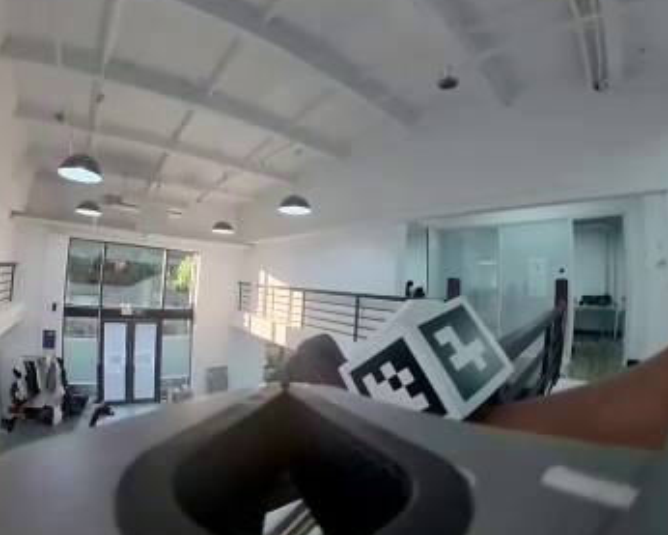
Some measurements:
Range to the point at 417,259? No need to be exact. 5.4 m
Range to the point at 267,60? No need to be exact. 2.8 m
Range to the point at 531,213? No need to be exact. 4.3 m
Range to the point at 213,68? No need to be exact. 2.8 m
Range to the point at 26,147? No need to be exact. 3.3 m
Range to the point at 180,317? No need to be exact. 6.7 m
